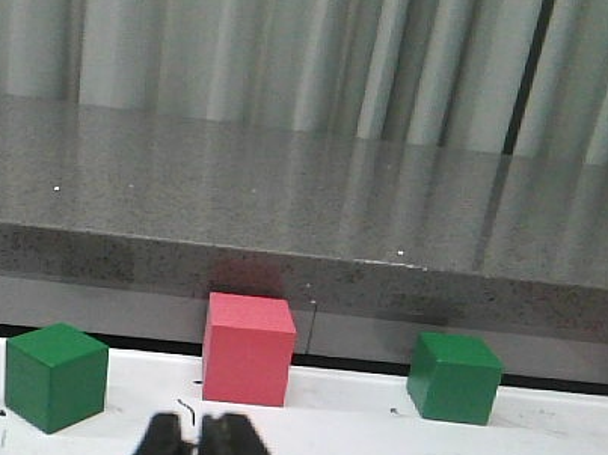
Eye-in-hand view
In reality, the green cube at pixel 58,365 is 64mm wide.
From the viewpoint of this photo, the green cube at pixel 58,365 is 454mm away.
